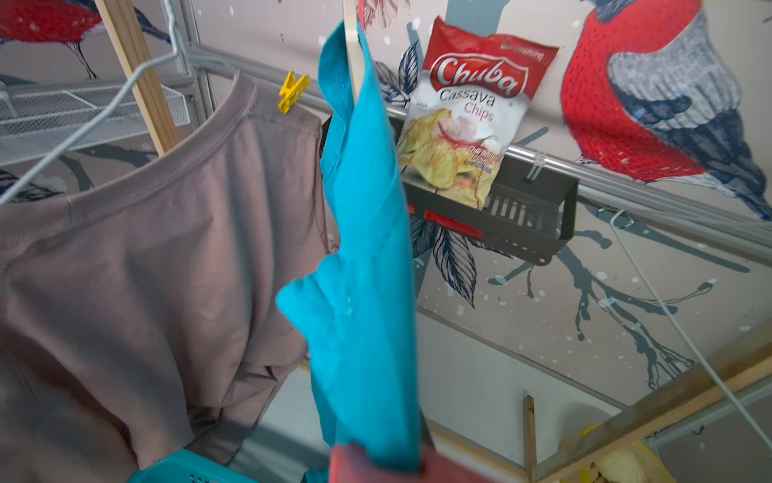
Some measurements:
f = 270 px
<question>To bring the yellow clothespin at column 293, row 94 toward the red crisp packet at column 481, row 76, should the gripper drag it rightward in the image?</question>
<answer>yes</answer>
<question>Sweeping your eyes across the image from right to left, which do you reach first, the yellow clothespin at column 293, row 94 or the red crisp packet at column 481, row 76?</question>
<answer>the red crisp packet</answer>
